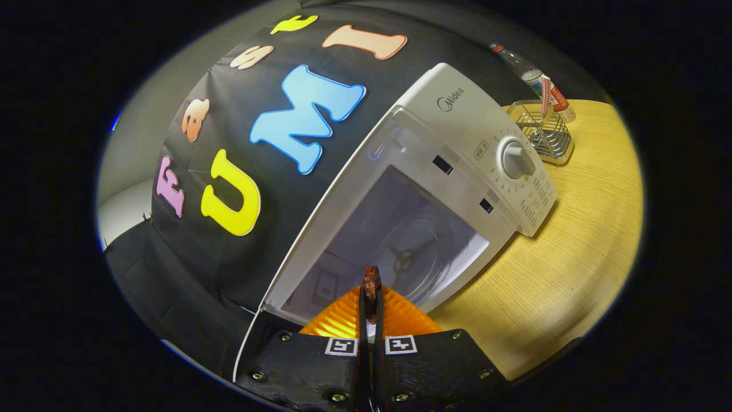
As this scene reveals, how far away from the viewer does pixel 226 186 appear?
56.8 cm

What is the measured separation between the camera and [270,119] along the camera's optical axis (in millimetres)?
489

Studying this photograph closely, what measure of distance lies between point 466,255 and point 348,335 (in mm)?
209

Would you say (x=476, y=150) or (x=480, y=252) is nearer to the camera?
(x=476, y=150)

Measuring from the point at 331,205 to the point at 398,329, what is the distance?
0.415 feet

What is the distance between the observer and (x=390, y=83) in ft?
1.382

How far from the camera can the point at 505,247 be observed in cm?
21.1

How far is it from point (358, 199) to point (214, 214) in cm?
78.1

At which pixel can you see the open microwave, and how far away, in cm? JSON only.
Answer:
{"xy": [457, 171], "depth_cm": 16.1}

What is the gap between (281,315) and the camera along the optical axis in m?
0.213

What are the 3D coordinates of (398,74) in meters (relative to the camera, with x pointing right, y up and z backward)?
(0.083, 0.470, -0.401)

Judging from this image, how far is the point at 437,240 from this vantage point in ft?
0.963

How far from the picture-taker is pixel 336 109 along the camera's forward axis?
1.561 ft

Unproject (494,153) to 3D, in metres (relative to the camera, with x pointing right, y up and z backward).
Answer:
(0.104, 0.058, -0.125)

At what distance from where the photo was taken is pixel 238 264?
2.096 feet

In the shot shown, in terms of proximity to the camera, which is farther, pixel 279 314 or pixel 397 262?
pixel 397 262

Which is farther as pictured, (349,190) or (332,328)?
(349,190)

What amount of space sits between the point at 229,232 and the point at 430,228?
753mm
